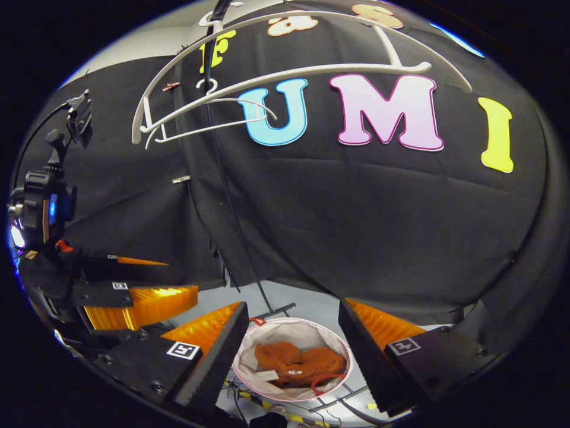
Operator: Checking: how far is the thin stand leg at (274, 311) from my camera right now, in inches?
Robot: Roughly 33.7 in.
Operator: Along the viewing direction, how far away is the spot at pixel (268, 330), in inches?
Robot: It's about 20.8 in away.
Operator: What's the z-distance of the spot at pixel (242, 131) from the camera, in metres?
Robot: About 0.728 m from the camera.
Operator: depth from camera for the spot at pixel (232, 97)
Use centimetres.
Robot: Roughly 64.9 cm.
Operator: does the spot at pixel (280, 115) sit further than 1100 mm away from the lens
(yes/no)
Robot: no
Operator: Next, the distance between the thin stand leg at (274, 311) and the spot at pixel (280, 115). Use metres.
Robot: Best guess: 1.010 m.
